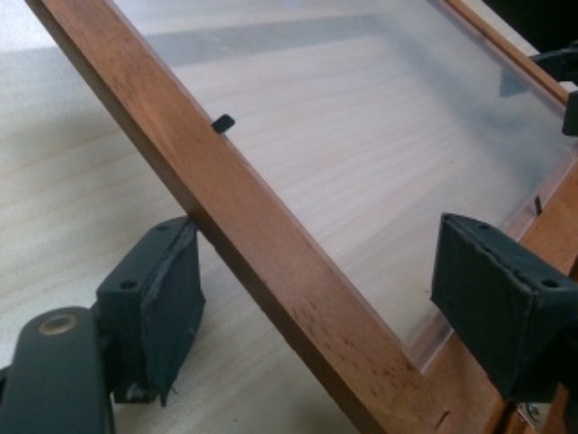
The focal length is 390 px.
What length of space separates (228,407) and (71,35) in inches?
4.27

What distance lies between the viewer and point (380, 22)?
0.31 m

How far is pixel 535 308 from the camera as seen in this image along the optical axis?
0.06m

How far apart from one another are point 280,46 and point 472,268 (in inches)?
7.47

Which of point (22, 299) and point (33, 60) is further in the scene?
point (33, 60)

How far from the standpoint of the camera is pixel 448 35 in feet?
1.17

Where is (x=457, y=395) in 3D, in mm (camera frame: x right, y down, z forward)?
(34, 36, 80)

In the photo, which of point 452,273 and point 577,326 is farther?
point 452,273

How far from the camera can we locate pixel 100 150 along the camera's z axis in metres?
0.14

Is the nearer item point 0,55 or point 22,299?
point 22,299

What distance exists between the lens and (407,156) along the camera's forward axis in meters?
0.22

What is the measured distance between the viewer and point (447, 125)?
0.857 feet

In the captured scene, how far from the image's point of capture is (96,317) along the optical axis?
2.50 inches

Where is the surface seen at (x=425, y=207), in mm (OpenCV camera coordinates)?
(70, -5, 205)

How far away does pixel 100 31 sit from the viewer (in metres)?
0.10

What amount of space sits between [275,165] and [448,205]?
10.1cm

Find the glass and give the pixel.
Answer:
(365, 136)
